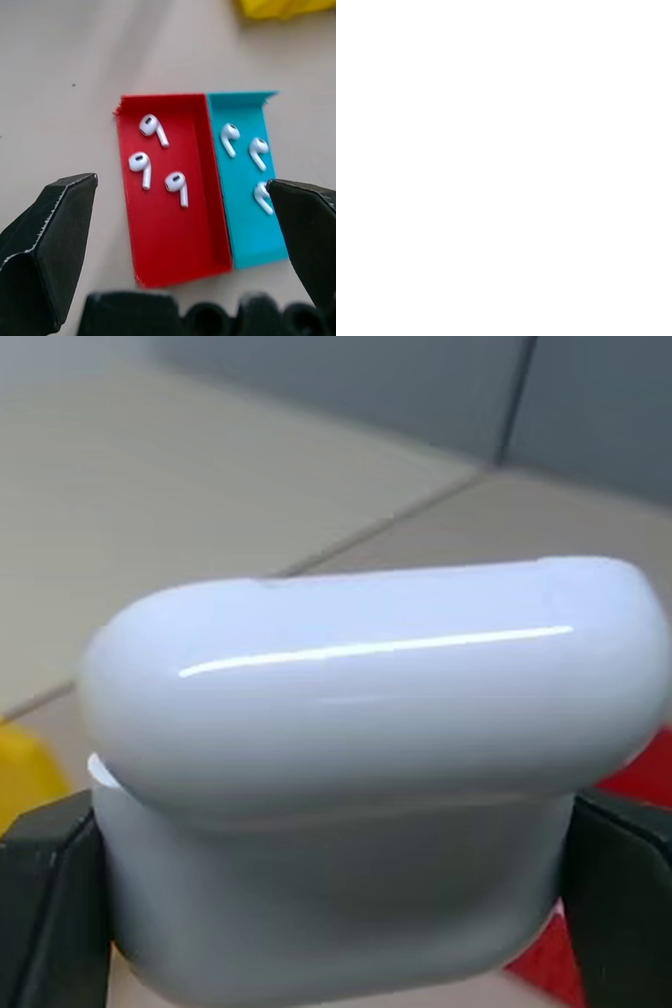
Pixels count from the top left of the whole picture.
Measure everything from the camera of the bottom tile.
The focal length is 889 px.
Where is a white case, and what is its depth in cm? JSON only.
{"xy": [372, 782], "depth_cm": 7.2}
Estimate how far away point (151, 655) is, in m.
0.07
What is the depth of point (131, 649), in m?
0.07
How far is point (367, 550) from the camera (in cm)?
62.7
